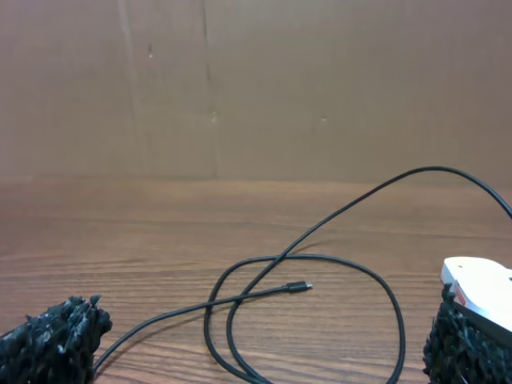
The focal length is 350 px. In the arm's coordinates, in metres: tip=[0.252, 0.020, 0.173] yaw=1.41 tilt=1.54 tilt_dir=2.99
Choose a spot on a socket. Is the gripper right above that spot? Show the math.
Socket: at (501, 304)
Spot straight below the gripper: below the picture
Error right in the picture ~ 0.184 m
Error up in the picture ~ 0.139 m
Picture right, in the arm's axes = (cos(yaw), sin(yaw)) = (cos(1.41), sin(1.41)) = (0.160, 0.987)
Picture up, in the arm's axes = (-sin(yaw), cos(yaw)) = (-0.987, 0.160)
Move = error right * picture right + error up * picture up = 0.184 * (0.160, 0.987) + 0.139 * (-0.987, 0.160) = (-0.108, 0.204) m
Goal = tip + move = (0.252, 0.020) + (-0.108, 0.204) = (0.144, 0.224) m
Distance to move = sqrt((-0.108)**2 + 0.204**2) = 0.231 m
Lined up (within 0.02 m)? 0.231 >= 0.02, so no
